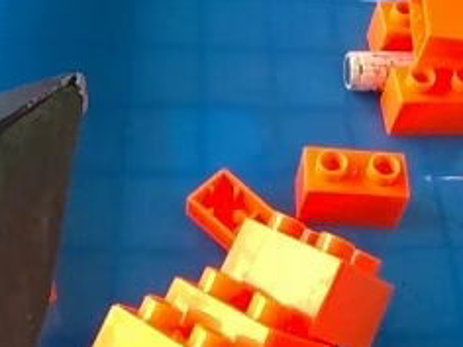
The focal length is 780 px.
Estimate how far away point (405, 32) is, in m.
0.265
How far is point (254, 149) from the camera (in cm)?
25.0
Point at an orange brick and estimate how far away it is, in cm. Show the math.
Pixel: (344, 187)
Endpoints: (296, 183), (409, 191)
Size in the image = sqrt((409 - 296)**2 + (191 - 183)**2) = 113 px
Actual size ~ 3.3 cm
Depth = focal length * actual size / size in the image = 780 * 3.3 / 113 = 22.8 cm
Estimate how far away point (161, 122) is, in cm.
25.3
